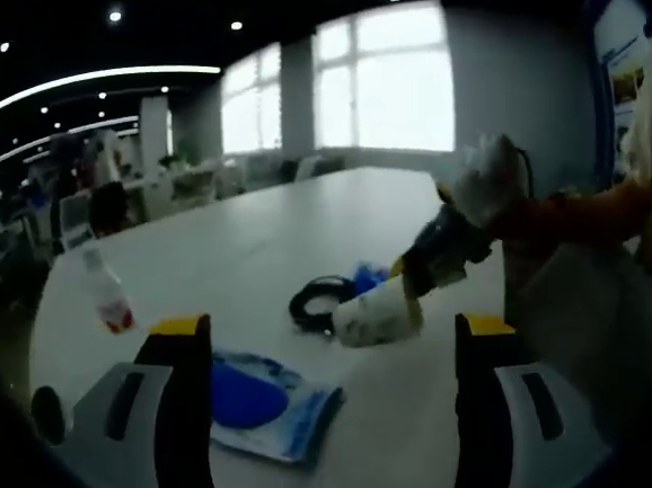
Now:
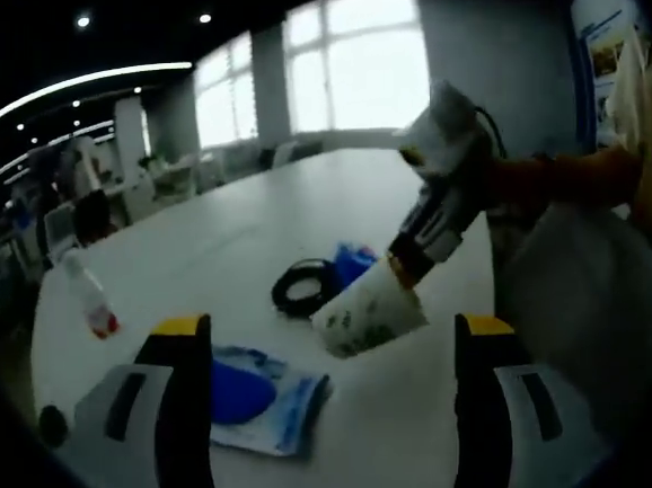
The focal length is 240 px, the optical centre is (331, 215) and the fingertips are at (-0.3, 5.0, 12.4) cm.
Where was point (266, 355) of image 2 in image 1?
[282, 365]
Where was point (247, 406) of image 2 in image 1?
[258, 412]
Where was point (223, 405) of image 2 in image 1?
[233, 409]
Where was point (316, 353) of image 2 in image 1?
[330, 367]
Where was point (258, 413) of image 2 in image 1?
[270, 419]
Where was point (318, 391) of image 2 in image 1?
[330, 403]
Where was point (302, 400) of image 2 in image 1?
[314, 412]
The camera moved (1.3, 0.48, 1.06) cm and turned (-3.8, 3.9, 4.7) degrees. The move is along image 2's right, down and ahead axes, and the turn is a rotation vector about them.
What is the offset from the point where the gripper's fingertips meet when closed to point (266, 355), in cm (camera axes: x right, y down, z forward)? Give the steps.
In image 1: (282, 365)
Lens distortion: too large to triangulate
Depth: about 23.9 cm
Right of the camera: about -7.6 cm
Down from the camera: about 16.4 cm
From the fingertips = (right, down, depth) - fingertips = (-7.6, 16.4, 23.9) - (-0.3, 5.0, 12.4) = (-7.3, 11.4, 11.5) cm
Between the fingers? no
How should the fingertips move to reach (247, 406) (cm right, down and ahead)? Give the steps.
In image 1: (258, 412)
Lens distortion: too large to triangulate
Depth: about 17.0 cm
Right of the camera: about -8.3 cm
Down from the camera: about 18.9 cm
From the fingertips = (right, down, depth) - fingertips = (-8.3, 18.9, 17.0) - (-0.3, 5.0, 12.4) = (-8.0, 13.9, 4.6) cm
Between the fingers? no
